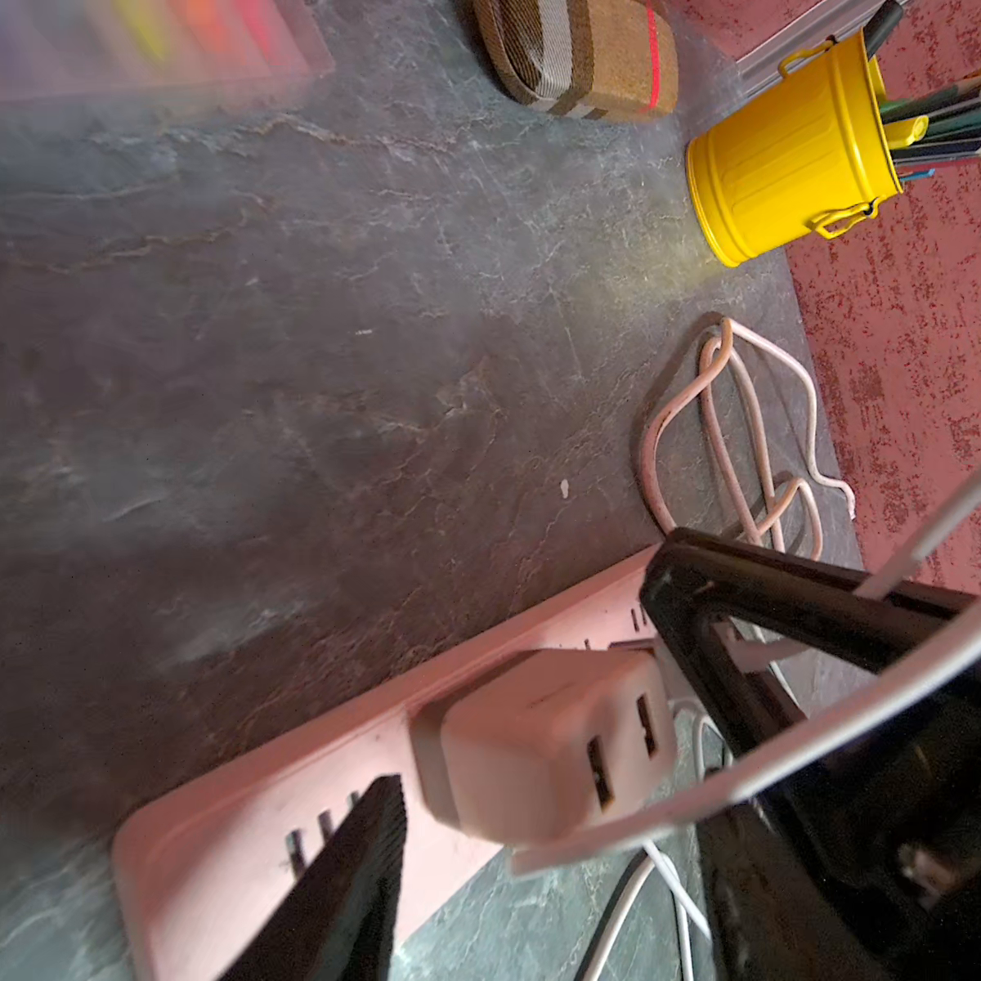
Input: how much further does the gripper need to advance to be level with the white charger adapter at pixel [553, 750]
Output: 6 millimetres
